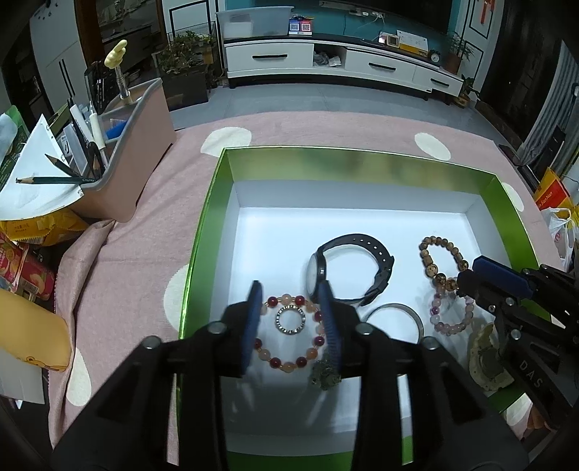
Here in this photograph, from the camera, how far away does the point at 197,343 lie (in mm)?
70

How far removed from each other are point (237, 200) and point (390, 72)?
1.799 meters

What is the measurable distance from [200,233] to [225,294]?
0.062 metres

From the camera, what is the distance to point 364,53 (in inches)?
45.18

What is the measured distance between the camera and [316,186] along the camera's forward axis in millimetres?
187

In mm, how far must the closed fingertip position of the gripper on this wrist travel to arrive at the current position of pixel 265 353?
57

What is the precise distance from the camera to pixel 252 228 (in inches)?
7.84

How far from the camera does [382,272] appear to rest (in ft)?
0.537

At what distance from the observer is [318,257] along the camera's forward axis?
0.496 feet

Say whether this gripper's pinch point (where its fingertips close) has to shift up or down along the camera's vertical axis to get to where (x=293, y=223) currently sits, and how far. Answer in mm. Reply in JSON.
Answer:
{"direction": "up", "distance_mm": 40}

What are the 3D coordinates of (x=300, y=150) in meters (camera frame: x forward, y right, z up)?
(0.156, 0.008, 0.057)

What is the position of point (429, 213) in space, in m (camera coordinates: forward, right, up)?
(0.212, 0.156, 0.018)

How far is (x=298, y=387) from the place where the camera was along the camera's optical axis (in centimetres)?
12.9

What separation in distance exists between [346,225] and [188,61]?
173.2 centimetres

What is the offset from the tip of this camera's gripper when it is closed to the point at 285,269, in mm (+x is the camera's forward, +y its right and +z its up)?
(49, -3, 2)

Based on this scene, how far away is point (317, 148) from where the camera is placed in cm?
15.4

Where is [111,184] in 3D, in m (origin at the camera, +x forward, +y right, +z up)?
(0.168, -0.179, 0.045)

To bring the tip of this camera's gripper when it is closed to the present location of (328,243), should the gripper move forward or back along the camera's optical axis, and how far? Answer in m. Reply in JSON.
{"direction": "forward", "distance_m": 0.035}

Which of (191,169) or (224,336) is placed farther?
(191,169)

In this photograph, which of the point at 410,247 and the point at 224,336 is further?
the point at 410,247

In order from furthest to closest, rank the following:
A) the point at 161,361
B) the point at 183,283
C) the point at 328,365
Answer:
1. the point at 183,283
2. the point at 328,365
3. the point at 161,361

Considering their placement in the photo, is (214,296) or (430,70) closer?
(214,296)

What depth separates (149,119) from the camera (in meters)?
0.212

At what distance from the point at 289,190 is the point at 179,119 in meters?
1.369

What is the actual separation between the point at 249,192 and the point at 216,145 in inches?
4.98

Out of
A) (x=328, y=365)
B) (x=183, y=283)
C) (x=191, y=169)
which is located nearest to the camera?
(x=328, y=365)

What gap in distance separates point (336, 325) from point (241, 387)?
10.2cm
